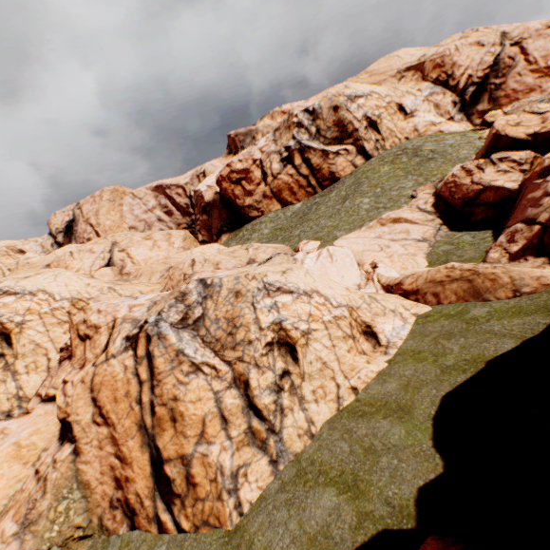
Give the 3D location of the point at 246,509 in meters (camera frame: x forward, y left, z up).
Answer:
(9.99, 0.96, -7.93)

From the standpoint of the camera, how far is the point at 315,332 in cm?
1275

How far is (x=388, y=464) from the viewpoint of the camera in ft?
29.5

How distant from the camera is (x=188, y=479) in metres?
10.7

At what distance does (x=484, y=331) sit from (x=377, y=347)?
14.3ft

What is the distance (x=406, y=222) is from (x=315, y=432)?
19290mm

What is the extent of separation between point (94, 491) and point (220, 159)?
7225 centimetres

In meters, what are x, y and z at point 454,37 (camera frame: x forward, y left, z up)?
(60.24, -34.41, 45.49)

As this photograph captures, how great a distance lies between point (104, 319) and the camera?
1580 cm

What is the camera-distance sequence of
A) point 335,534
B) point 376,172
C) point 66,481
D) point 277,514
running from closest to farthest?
1. point 335,534
2. point 277,514
3. point 66,481
4. point 376,172

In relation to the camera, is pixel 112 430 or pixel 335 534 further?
pixel 112 430

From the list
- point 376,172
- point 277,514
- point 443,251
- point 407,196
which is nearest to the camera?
point 277,514

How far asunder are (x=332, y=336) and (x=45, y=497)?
1333cm

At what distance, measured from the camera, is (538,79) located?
5366 centimetres

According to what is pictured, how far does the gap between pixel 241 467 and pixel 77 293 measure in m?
25.1

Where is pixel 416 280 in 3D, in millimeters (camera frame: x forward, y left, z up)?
(16968, -7871, -321)

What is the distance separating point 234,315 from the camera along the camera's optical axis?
42.2 ft

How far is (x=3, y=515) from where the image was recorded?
40.3 feet

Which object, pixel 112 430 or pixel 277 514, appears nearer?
pixel 277 514

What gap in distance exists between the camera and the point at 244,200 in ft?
180

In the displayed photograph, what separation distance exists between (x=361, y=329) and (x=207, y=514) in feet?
31.2

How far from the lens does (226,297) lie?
13526 mm
